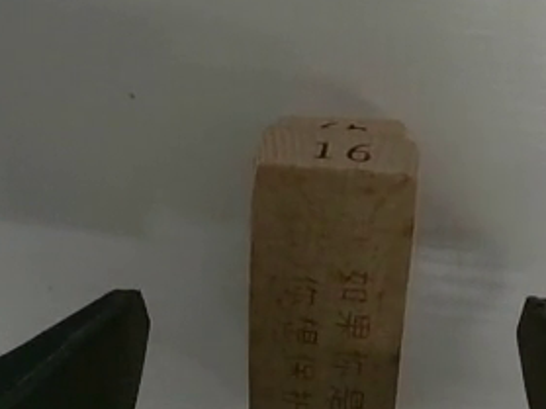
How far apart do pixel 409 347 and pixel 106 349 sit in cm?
7.3

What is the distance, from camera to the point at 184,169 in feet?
0.528

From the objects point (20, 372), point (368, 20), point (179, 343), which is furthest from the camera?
point (179, 343)

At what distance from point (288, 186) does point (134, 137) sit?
0.058 m

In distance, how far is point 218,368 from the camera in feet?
0.591

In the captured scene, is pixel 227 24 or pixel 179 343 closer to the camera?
pixel 227 24

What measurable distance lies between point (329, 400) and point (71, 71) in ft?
0.268

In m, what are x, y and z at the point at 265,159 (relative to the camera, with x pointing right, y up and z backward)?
(-0.001, 0.007, -0.114)

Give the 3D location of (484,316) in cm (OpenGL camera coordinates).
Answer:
(4.6, -2.4, -16.5)

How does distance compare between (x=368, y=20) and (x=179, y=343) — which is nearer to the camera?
(x=368, y=20)

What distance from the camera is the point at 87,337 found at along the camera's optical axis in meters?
0.118

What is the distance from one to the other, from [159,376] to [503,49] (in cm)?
10.7

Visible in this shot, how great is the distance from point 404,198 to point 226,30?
5.7 cm

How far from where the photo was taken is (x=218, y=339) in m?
0.177

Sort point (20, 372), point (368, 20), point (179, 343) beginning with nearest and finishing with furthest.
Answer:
point (20, 372) → point (368, 20) → point (179, 343)

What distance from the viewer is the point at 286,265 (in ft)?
0.383

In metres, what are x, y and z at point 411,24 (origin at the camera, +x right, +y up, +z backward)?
(0.026, 0.034, -0.142)

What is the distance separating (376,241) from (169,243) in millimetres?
67

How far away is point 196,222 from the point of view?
6.51 inches

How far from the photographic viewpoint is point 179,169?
161mm

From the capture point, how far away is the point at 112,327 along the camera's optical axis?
0.422ft

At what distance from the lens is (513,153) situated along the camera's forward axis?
0.490 feet

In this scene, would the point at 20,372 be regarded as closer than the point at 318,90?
Yes
